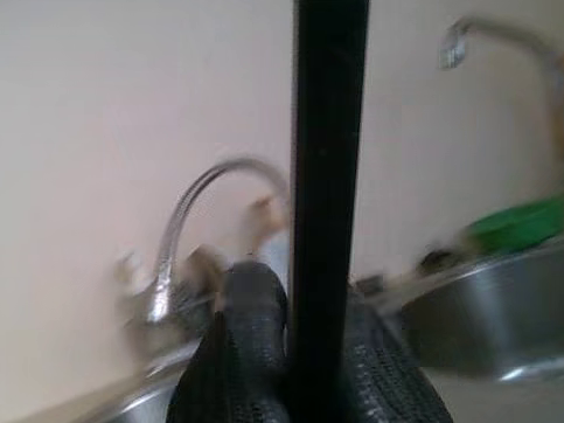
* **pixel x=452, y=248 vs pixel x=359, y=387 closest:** pixel x=359, y=387
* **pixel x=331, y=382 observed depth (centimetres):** 6.1
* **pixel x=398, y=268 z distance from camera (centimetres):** 77.3
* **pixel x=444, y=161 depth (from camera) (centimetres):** 80.6
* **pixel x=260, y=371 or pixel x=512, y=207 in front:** pixel x=260, y=371
